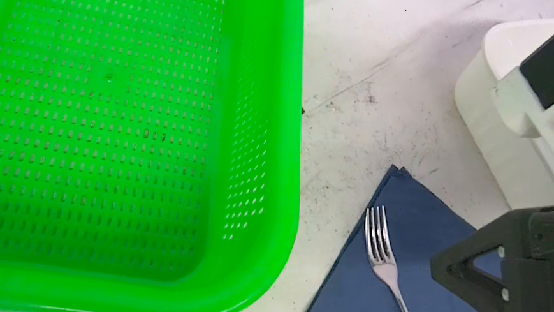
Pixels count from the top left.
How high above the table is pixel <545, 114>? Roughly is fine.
Its height is 0.17 m.
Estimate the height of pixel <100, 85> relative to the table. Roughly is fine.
It's 0.00 m up.
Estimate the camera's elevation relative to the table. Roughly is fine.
It's 0.31 m up.
